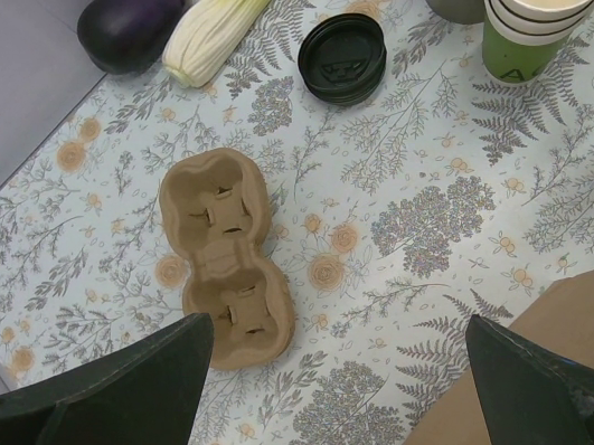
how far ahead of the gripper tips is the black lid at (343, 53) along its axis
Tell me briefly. 39.0 cm.
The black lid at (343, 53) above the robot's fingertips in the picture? Yes.
